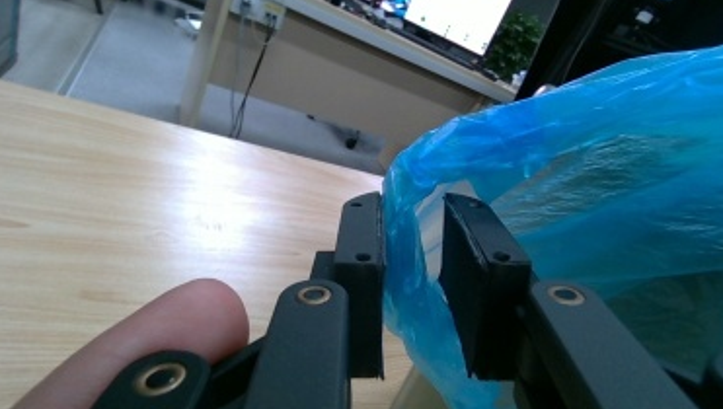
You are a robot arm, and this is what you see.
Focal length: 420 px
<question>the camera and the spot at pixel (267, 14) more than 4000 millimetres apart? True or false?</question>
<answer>false</answer>
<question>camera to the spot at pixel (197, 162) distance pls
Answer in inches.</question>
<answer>15.9 inches</answer>
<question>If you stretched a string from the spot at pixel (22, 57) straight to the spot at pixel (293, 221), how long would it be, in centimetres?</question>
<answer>204.4 centimetres</answer>
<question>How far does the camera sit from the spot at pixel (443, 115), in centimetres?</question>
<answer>196.2 centimetres</answer>
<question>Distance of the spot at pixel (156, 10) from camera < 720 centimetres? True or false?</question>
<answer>true</answer>
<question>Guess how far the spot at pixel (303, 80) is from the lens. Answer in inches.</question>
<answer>64.9 inches</answer>
